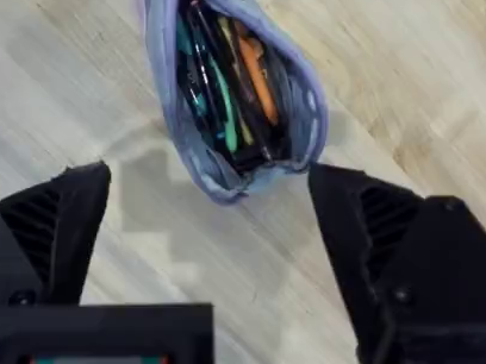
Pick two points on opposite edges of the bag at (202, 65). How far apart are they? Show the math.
Physical span: about 9.6 cm
Endpoints: (155, 86), (282, 31)
Span in the image = sqrt((282 - 155)^2 + (86 - 31)^2) = 138 px
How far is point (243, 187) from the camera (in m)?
0.35
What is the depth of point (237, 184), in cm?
35.1
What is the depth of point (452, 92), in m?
0.41
